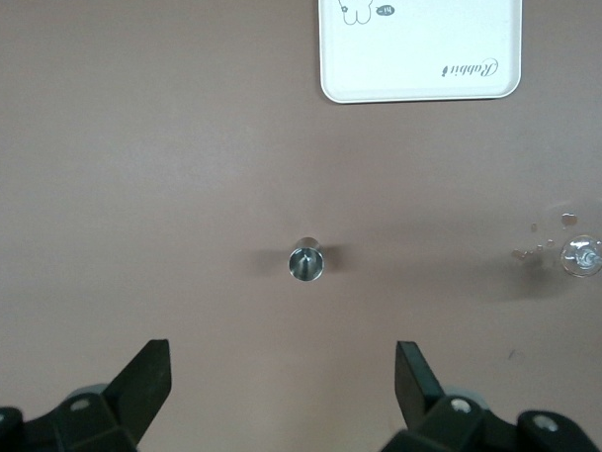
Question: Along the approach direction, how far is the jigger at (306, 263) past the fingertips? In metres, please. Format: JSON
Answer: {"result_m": 0.354}

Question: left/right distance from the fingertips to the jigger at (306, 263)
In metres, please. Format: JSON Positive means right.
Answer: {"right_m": 0.010}

